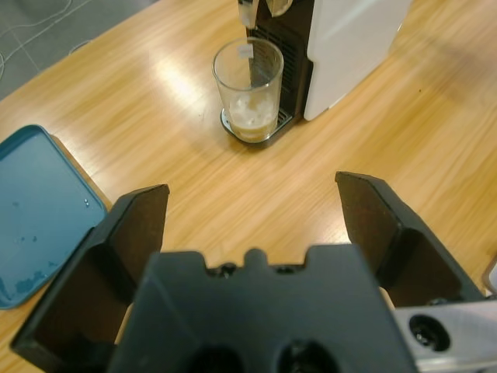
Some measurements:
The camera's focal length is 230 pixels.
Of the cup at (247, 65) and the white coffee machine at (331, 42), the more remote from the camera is the cup.
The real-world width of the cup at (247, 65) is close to 0.062 meters.
